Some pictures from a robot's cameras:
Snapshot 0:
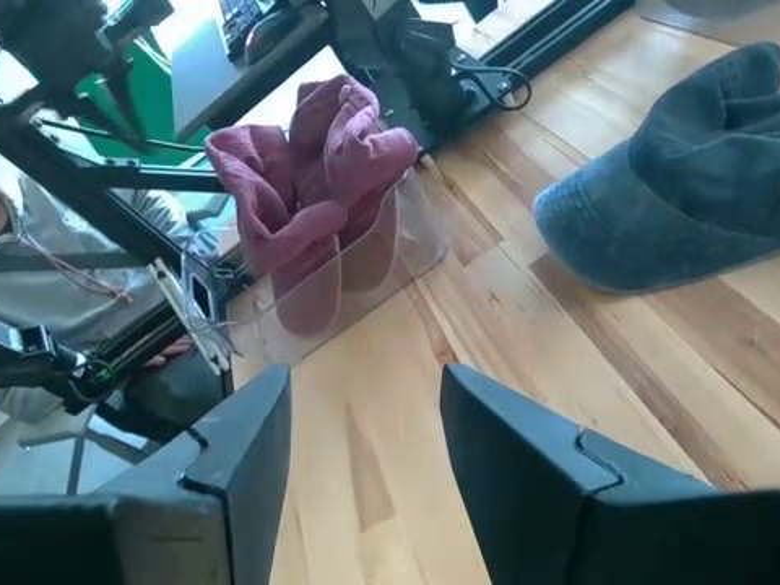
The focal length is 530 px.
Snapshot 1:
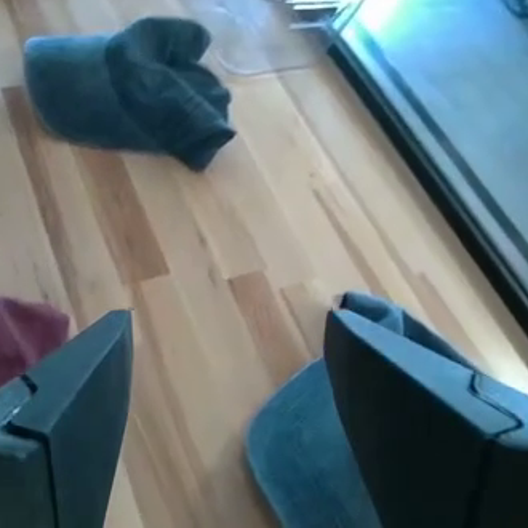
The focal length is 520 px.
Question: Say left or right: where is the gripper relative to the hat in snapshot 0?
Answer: left

